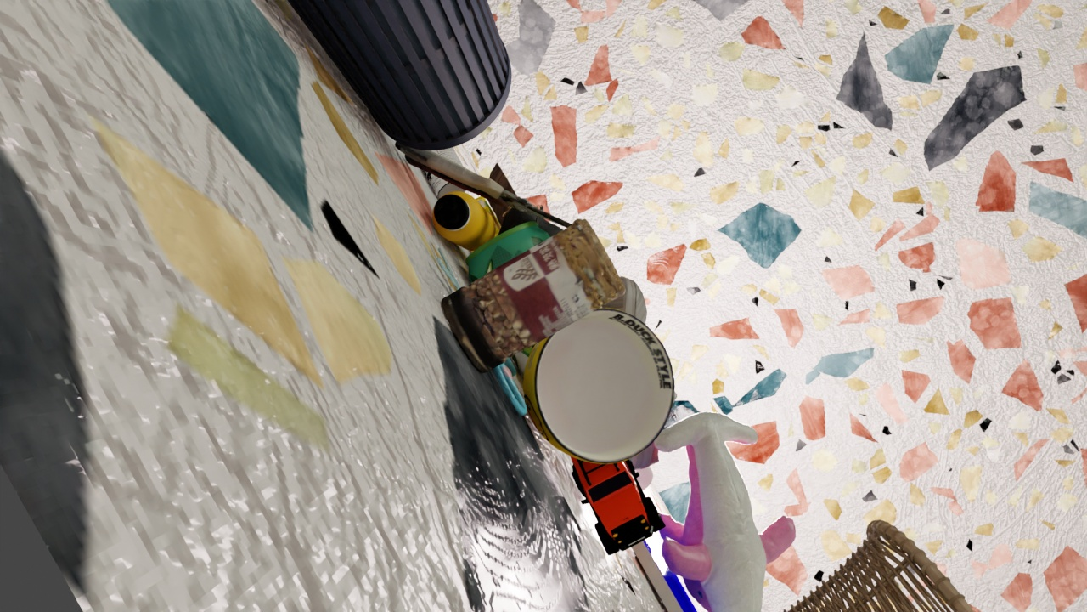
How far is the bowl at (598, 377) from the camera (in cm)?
61.2
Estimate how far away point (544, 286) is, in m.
0.469
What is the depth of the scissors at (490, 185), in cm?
70.2
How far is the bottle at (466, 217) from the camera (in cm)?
70.1
